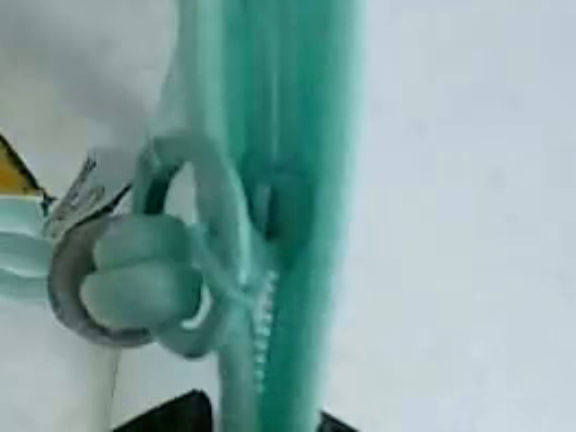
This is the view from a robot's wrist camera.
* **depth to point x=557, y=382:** 43.0 centimetres
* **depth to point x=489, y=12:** 41.6 centimetres
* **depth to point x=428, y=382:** 38.8 centimetres
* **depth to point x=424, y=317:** 38.8 centimetres
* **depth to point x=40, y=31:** 30.5 centimetres
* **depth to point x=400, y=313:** 38.1 centimetres
